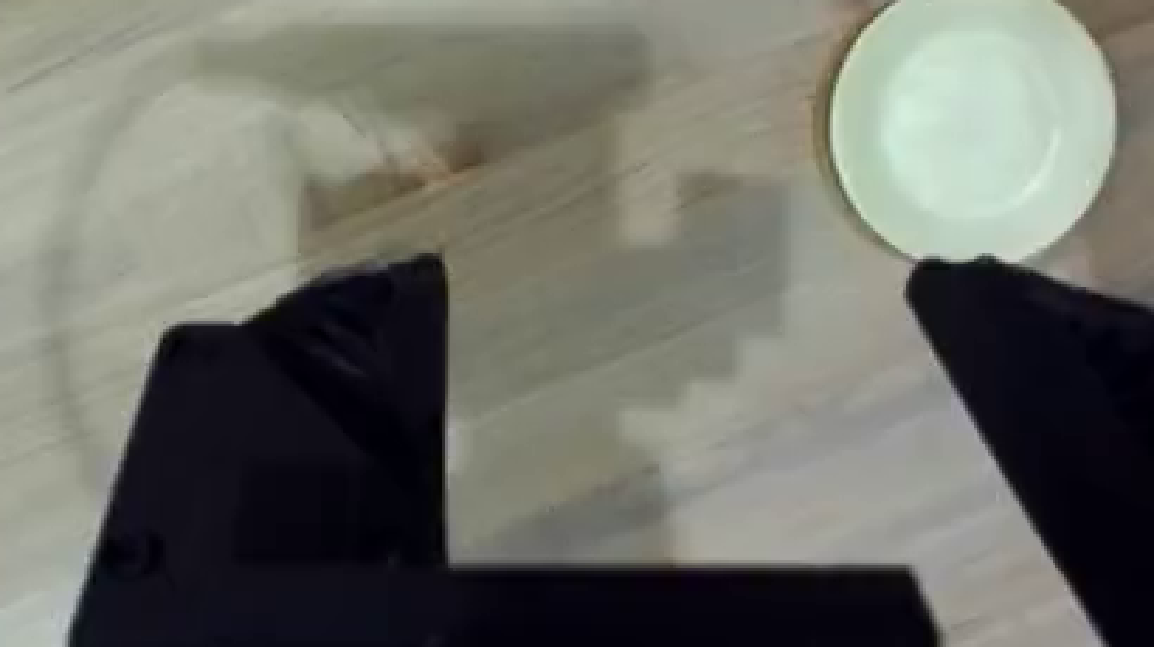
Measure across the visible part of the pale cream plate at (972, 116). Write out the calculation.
Physical span ≈ 11.8 cm
Edges: (823, 118), (1116, 118)
Span in the image = 1116 − 823 = 293 px
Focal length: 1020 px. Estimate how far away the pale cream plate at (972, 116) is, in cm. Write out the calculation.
Distance = focal length × physical span ÷ span in the image = 1020 × 11.8 ÷ 293 = 41.1 cm
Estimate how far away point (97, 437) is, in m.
0.40
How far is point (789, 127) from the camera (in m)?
0.41
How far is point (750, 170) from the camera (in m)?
0.41
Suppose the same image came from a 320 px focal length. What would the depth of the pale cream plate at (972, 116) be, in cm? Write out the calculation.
Distance = focal length × physical span ÷ span in the image = 320 × 11.8 ÷ 293 = 12.9 cm
